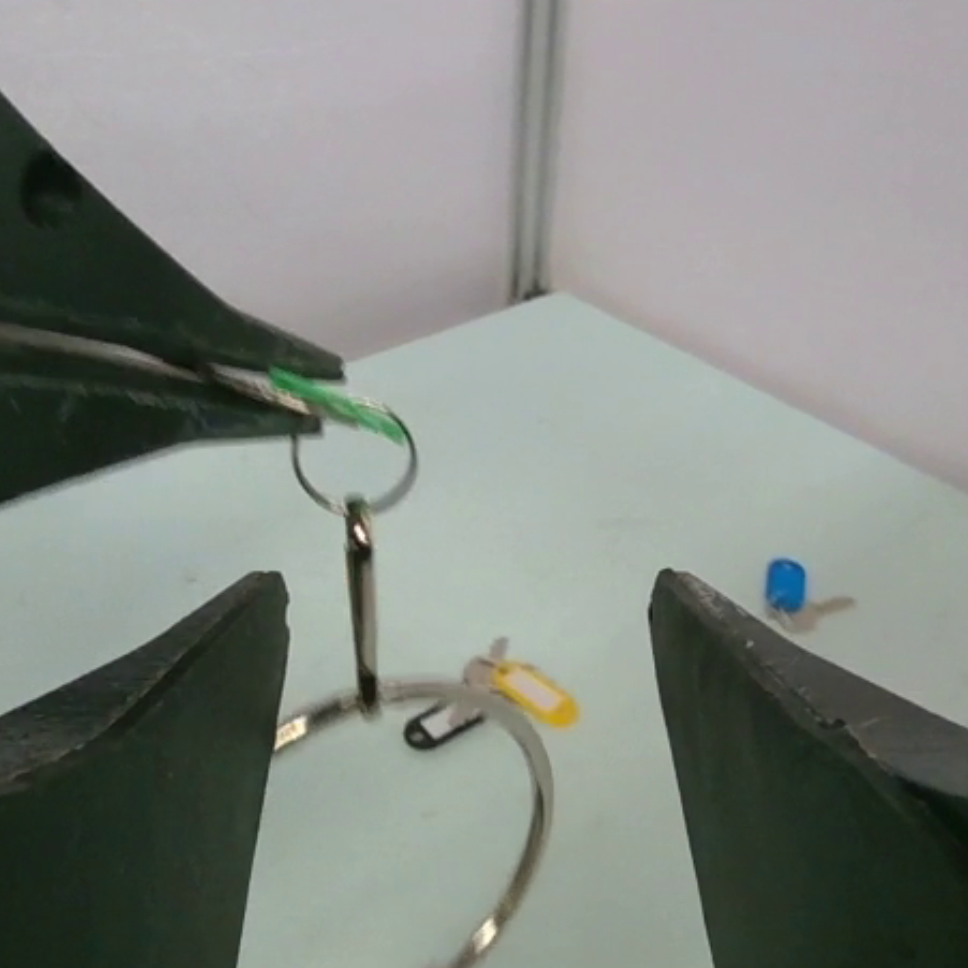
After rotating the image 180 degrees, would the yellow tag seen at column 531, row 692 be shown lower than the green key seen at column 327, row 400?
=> No.
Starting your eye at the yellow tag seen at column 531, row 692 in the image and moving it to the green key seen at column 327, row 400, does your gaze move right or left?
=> Left.
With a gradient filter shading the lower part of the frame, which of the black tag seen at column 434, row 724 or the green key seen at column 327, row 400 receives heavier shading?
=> The black tag.
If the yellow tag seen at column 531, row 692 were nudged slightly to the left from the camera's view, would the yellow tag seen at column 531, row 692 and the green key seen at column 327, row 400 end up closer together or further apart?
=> Closer together.
